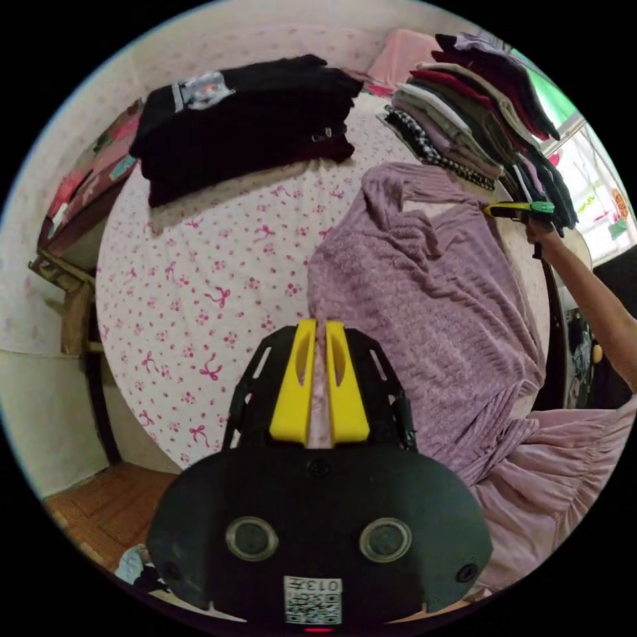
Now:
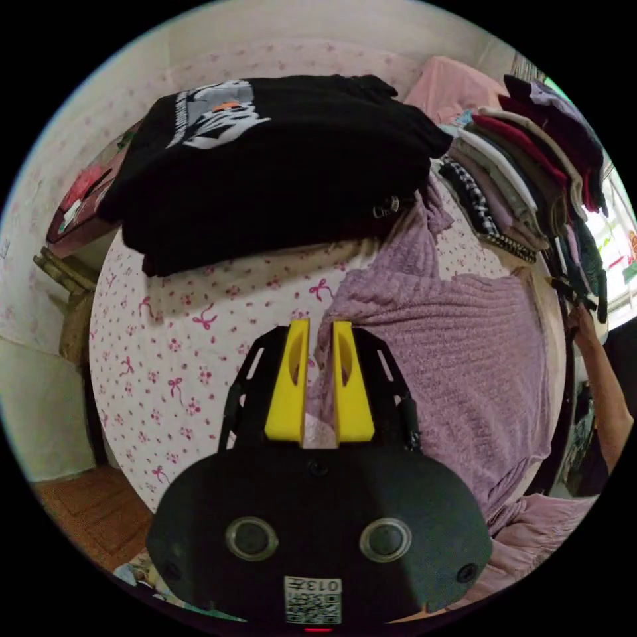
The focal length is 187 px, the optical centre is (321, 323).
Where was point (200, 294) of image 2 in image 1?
[193, 208]
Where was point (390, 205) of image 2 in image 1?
[324, 133]
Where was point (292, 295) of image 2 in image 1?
[259, 196]
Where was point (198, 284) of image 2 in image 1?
[191, 203]
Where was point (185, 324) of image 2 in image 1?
[181, 228]
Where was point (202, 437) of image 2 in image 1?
[188, 303]
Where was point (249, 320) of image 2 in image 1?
[229, 214]
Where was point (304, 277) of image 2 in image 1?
[267, 185]
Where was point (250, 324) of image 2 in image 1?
[229, 216]
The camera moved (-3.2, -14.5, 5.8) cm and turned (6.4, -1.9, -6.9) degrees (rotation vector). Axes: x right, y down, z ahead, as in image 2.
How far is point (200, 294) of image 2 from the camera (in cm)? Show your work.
In image 1: (193, 208)
Lens distortion: too large to triangulate
Depth ≈ 19.2 cm
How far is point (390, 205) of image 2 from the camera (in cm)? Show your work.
In image 1: (324, 133)
Lens distortion: too large to triangulate
Depth ≈ 19.1 cm
